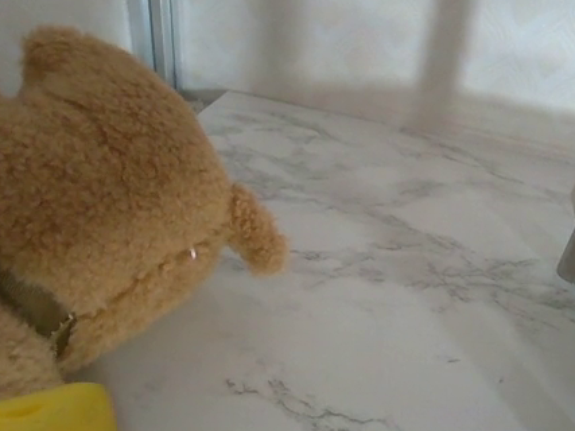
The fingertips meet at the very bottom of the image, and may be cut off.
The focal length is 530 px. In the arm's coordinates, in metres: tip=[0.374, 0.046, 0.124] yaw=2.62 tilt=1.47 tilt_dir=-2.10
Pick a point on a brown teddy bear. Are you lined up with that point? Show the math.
Brown teddy bear: pixel (82, 204)
Going straight down, the gripper lands: below the image
Gap right in the image ≈ -0.095 m
Gap up in the image ≈ 0.097 m
Image right, in the arm's axes = (cos(yaw), sin(yaw)) = (cos(2.62), sin(2.62)) = (-0.867, 0.498)
Image up, in the arm's axes = (-sin(yaw), cos(yaw)) = (-0.498, -0.867)
Move = gap right × image right + gap up × image up = -0.095 × (-0.867, 0.498) + 0.097 × (-0.498, -0.867) = (0.034, -0.131) m
Goal = tip + move = (0.374, 0.046) + (0.034, -0.131) = (0.408, -0.085) m
Distance to move = √(0.034² + (-0.131)²) = 0.135 m
Lined up (within 0.02 m)? 0.135 ≥ 0.02, so no
